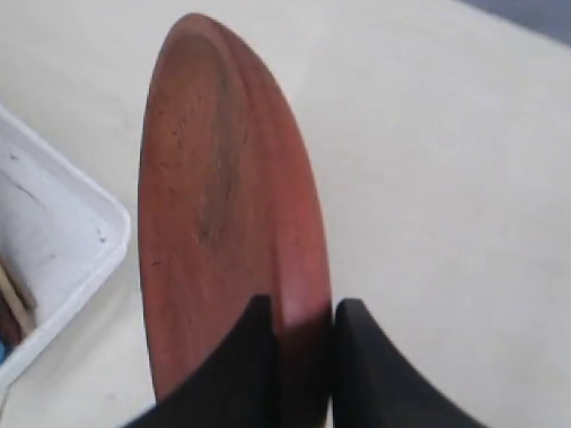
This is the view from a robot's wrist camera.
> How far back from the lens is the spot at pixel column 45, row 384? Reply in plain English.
The depth is 0.368 m.
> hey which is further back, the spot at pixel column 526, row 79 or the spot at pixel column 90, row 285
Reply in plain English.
The farther one is the spot at pixel column 526, row 79.
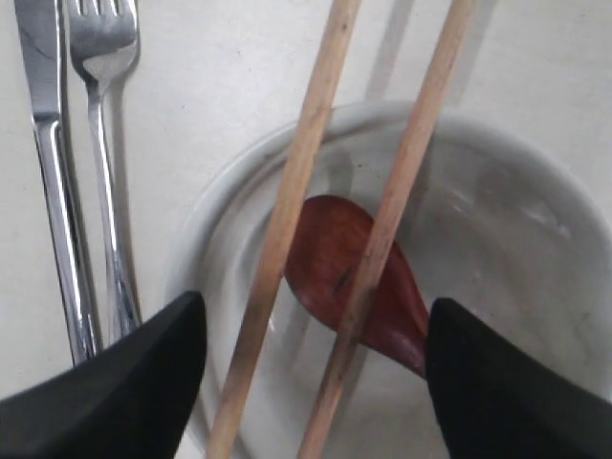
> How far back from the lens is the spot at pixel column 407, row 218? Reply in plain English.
The depth is 0.171 m.
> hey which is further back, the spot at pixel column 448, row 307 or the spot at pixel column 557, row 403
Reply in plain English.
The farther one is the spot at pixel column 448, row 307.
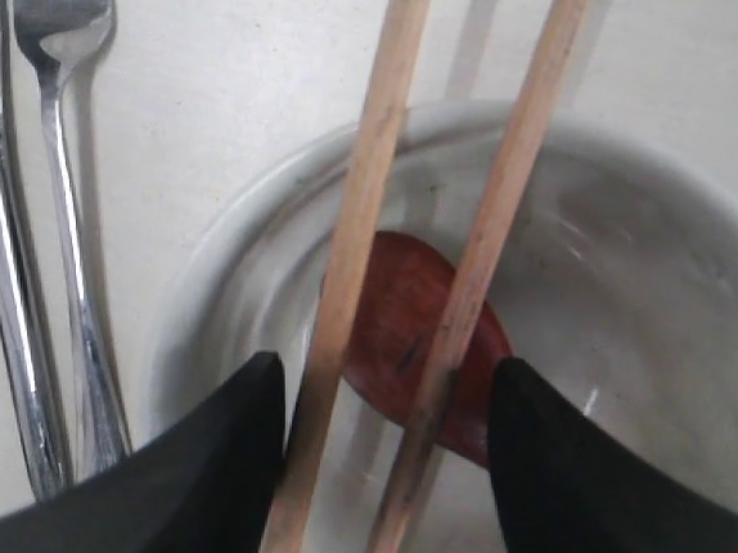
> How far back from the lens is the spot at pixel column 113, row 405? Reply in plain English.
The depth is 0.187 m.
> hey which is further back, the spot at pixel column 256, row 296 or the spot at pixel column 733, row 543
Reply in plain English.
The farther one is the spot at pixel column 256, row 296.
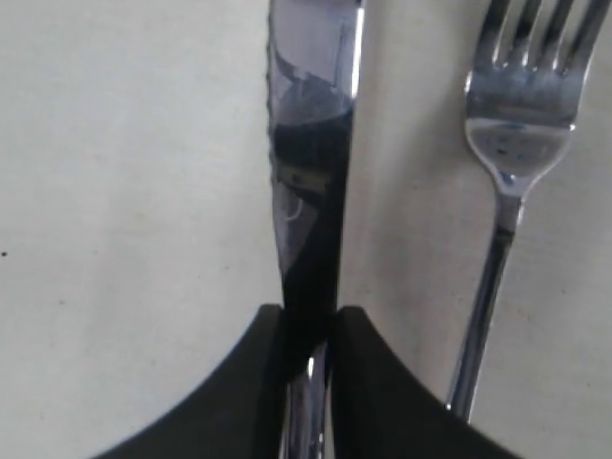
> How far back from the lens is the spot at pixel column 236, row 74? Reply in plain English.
The depth is 0.132 m.
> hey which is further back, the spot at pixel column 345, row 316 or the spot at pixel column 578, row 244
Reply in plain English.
The farther one is the spot at pixel column 578, row 244.
